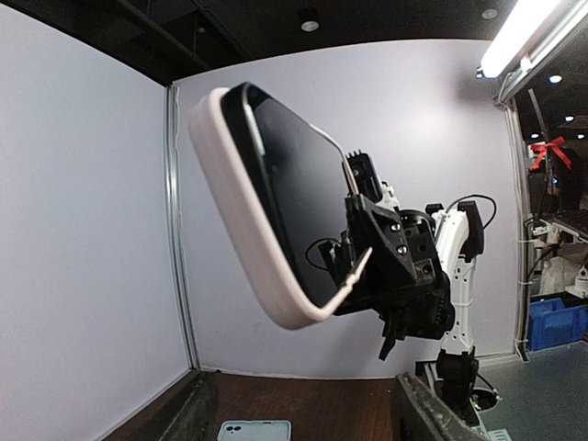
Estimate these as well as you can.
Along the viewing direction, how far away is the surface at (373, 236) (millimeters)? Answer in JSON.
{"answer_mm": 199}
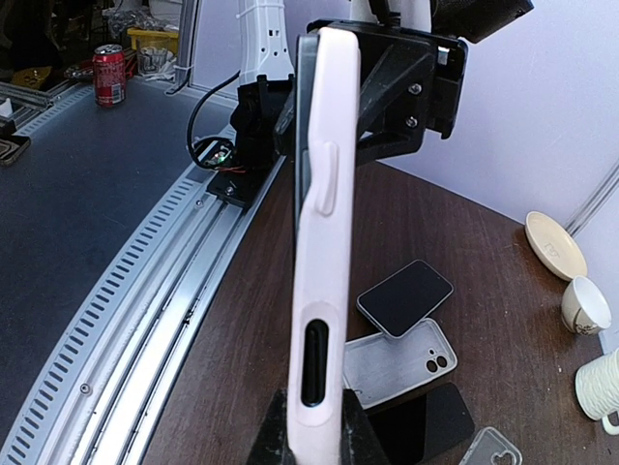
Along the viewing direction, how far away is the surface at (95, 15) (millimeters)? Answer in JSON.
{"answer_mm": 2256}
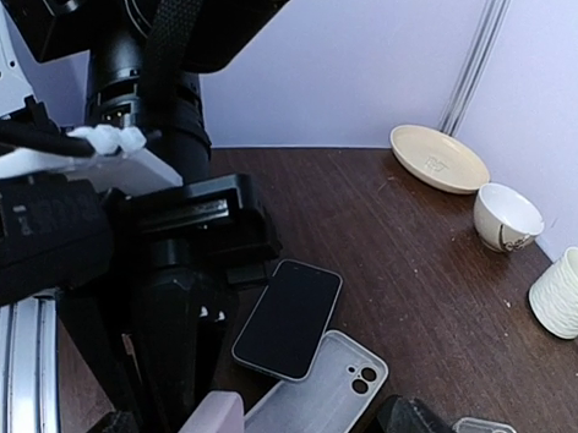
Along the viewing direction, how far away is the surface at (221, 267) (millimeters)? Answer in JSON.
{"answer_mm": 160}
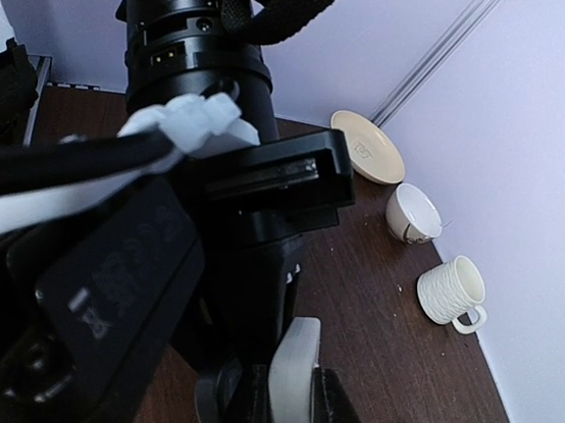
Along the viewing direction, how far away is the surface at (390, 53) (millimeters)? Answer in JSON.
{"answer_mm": 655}
